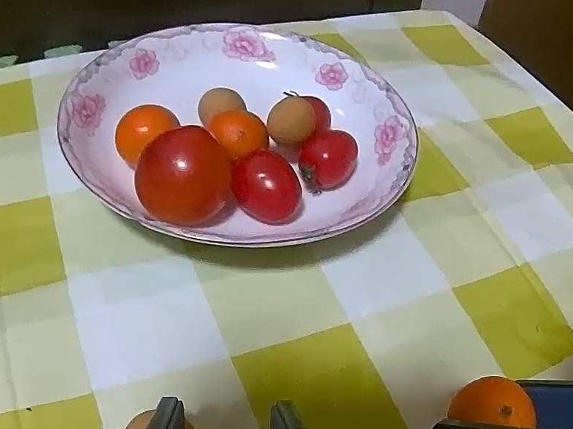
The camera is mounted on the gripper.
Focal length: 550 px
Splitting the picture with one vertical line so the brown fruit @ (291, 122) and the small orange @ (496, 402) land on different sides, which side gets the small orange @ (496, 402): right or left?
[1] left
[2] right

2

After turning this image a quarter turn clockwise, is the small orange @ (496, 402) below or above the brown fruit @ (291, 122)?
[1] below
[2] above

1

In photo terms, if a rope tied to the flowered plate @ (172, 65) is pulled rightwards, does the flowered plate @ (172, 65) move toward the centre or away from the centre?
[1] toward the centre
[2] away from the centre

1

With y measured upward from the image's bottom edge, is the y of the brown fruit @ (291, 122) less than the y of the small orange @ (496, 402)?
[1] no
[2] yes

1

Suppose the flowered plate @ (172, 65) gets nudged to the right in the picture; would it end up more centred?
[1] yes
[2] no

1

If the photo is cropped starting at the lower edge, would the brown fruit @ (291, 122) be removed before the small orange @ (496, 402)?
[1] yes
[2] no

2

